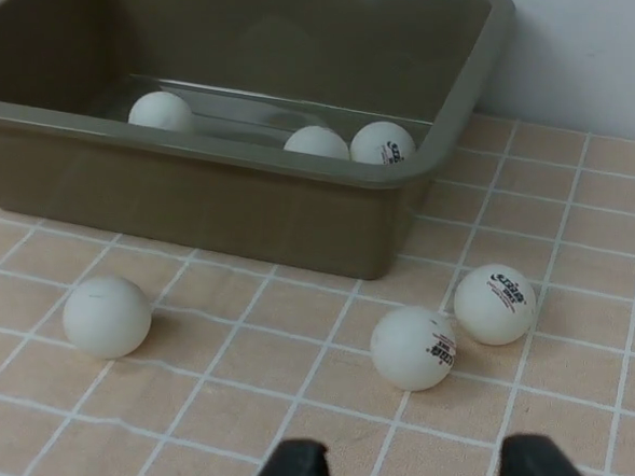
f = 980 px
<question>Which of the two, pixel column 381, row 27 or pixel column 603, row 462, is further from the camera?</question>
<answer>Pixel column 381, row 27 is the farther one.</answer>
<question>Of the two, pixel column 100, row 217 and pixel column 233, row 399, which is closest to the camera?</question>
<answer>Pixel column 233, row 399, I think.</answer>
<question>how far away is pixel column 57, row 266 from the camera in this shot</question>
<answer>Its depth is about 21.7 inches.</answer>
<question>How far is pixel column 257, row 290 from me, looking through this camera?</question>
<answer>Close to 20.8 inches.</answer>
<question>Could you check if pixel column 234, row 154 is closer to the camera than 30 inches? (yes/no)</question>
<answer>yes</answer>
<question>What's the as-the-crow-flies distance from pixel column 603, row 462 to pixel column 381, row 27?</question>
<answer>roughly 12.9 inches</answer>
